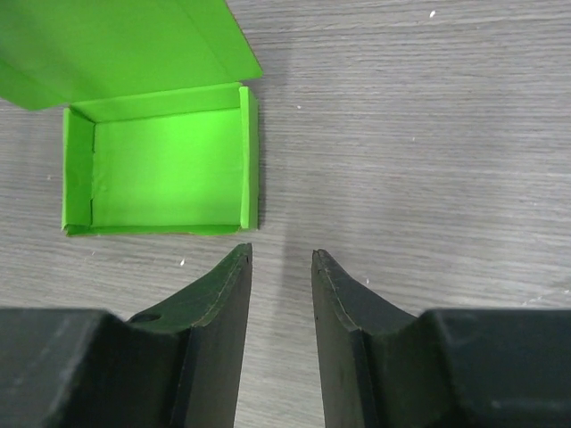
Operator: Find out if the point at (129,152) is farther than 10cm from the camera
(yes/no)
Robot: yes
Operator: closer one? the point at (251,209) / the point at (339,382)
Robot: point at (339,382)
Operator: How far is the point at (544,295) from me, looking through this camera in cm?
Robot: 17.3
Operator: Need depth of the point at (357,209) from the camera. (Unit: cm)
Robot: 20.0
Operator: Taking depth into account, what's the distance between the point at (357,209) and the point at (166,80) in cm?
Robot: 12.9
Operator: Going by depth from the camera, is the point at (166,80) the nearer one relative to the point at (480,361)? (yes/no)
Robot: no
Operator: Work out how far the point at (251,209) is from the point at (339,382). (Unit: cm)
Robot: 13.1
